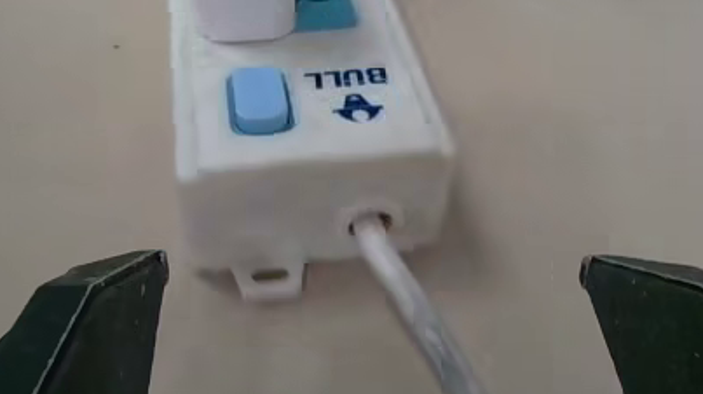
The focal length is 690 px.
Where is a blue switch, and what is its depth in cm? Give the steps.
Position in the image: (257, 101)
Edge pixels: (229, 101), (290, 101)
Size in pixels = 290 − 229 = 61 px
Real size ≈ 1.3 cm
Depth = focal length × real size ÷ size in pixels = 690 × 1.3 ÷ 61 = 14.7 cm
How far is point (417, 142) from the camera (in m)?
0.14
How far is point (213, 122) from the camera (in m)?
0.14
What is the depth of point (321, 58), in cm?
16.0
